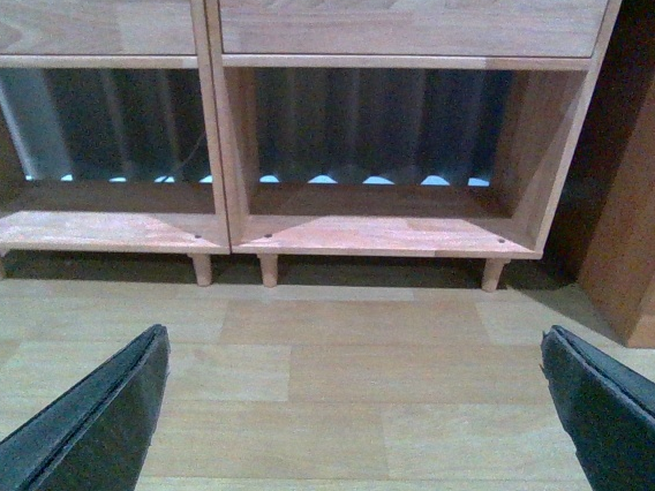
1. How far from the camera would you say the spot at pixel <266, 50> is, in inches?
Roughly 27 inches from the viewpoint.
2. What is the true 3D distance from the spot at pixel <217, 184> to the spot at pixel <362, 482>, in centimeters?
approx 55 centimeters
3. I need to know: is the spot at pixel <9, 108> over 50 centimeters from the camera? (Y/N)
Y
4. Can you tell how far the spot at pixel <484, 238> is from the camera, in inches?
Looks like 36 inches.
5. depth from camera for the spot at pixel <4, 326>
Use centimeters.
Somewhere near 85 centimeters.
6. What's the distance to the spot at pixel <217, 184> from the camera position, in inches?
Estimated at 33 inches.
